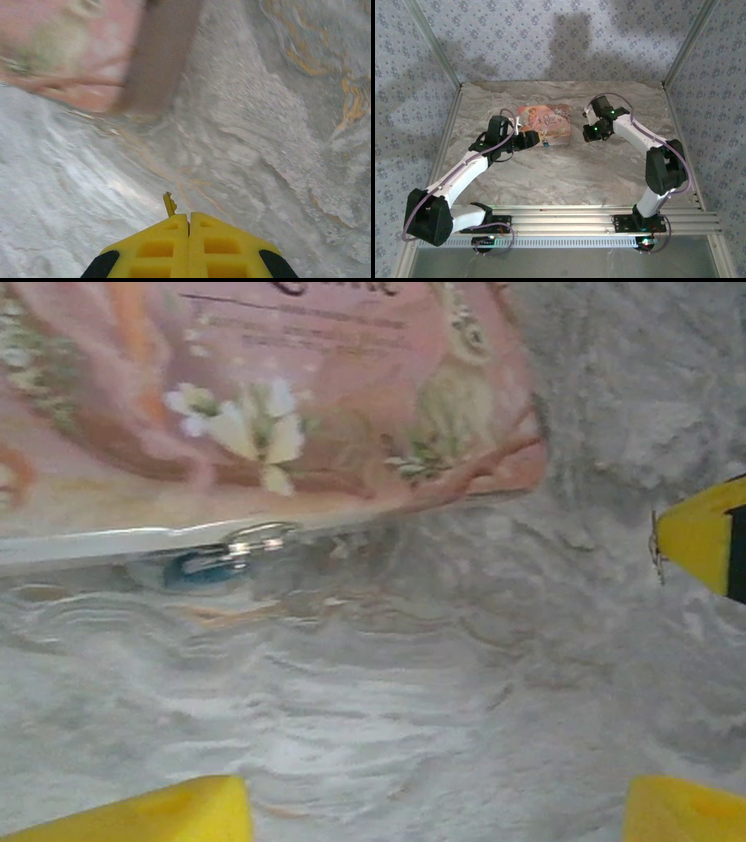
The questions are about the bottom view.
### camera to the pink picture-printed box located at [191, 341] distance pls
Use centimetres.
15.6

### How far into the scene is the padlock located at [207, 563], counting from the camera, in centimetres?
19.6

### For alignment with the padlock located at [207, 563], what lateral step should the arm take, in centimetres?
7.0 to the left

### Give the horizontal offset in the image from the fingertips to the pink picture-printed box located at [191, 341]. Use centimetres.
6.0 to the left

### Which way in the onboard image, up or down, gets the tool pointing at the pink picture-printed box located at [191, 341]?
up

